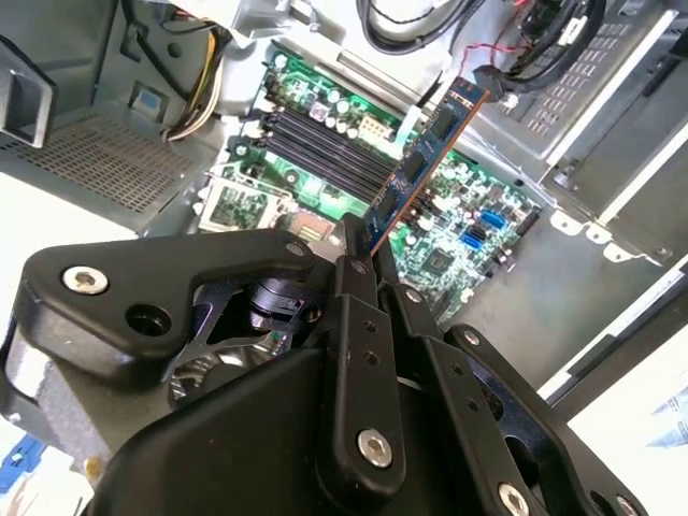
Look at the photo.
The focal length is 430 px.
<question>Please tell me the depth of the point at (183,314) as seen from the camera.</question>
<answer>7.4 cm</answer>
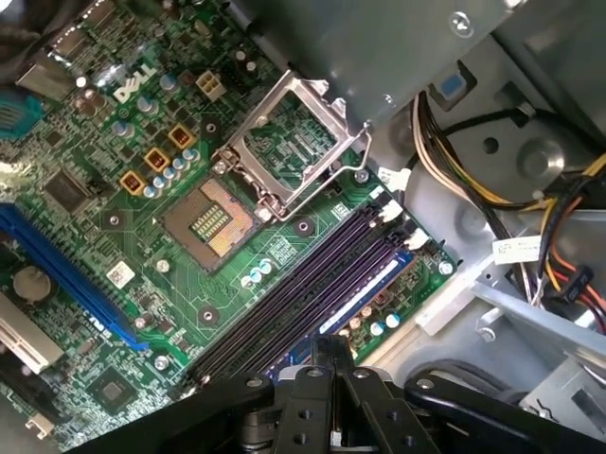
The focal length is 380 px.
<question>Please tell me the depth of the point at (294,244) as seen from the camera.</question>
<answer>21.4 cm</answer>
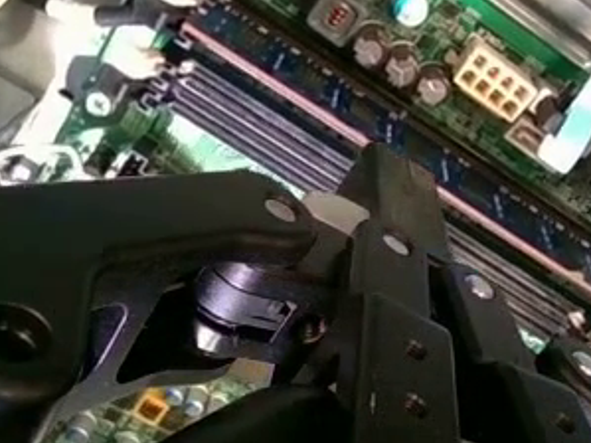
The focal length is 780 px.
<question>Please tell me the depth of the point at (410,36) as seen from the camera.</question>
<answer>19.2 cm</answer>
